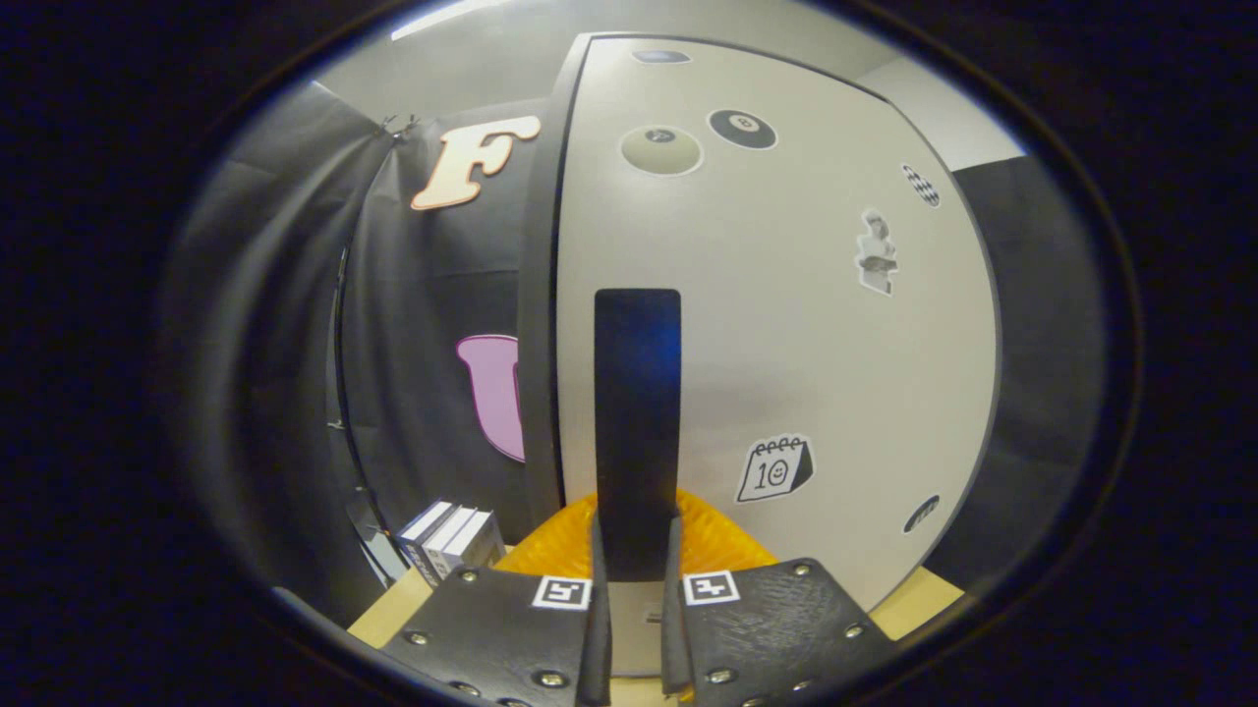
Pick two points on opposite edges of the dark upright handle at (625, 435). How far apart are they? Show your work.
Real size ≈ 2.9 cm
Edges: (595, 435), (679, 435)
Apparent size = 679 − 595 = 84 px
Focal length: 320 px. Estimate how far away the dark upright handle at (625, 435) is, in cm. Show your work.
Depth = focal length × real size ÷ apparent size = 320 × 2.9 ÷ 84 = 11.0 cm
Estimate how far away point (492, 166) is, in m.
0.457
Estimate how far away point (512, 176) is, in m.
0.479
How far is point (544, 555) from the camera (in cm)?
8.5
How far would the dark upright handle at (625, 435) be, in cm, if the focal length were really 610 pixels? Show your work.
Depth = focal length × real size ÷ apparent size = 610 × 2.9 ÷ 84 = 21.1 cm
